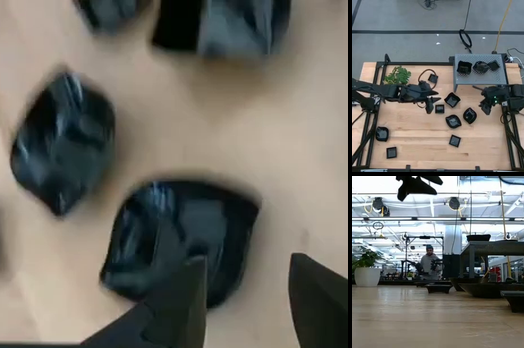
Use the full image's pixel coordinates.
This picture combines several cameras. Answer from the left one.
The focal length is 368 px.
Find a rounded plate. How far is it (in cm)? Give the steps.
Position in the image: (180, 237)
Opposite edges: (113, 228), (245, 259)
Span in pixels = sqrt((245 - 113)^2 + (259 - 228)^2) = 136 px
Physical span ≈ 8.7 cm
Depth = focal length * physical span / span in pixels = 368 * 8.7 / 136 = 23.5 cm
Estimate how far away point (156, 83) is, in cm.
27.2
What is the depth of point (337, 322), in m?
0.073
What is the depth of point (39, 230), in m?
0.283
